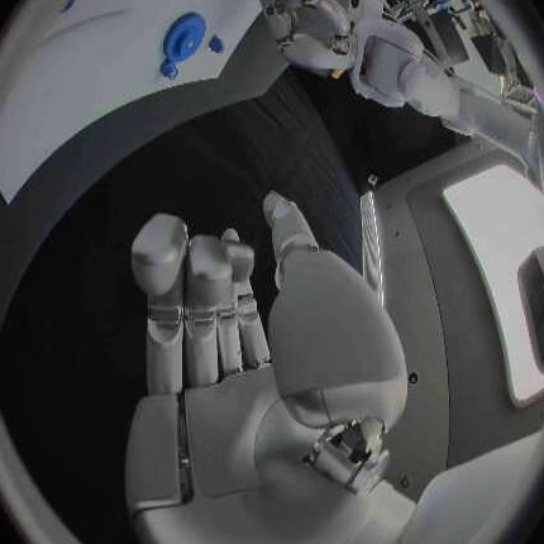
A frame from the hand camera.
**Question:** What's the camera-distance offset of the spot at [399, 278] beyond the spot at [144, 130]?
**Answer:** 123.9 cm

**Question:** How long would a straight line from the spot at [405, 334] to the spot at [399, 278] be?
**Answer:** 49.0 cm

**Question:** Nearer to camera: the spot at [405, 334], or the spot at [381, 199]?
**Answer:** the spot at [405, 334]

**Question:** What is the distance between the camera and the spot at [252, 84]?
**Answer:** 42.2 cm

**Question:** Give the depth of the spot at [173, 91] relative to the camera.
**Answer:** 20.0 cm

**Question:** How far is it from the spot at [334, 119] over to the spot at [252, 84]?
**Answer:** 251.3 cm

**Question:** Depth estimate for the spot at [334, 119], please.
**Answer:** 218.5 cm

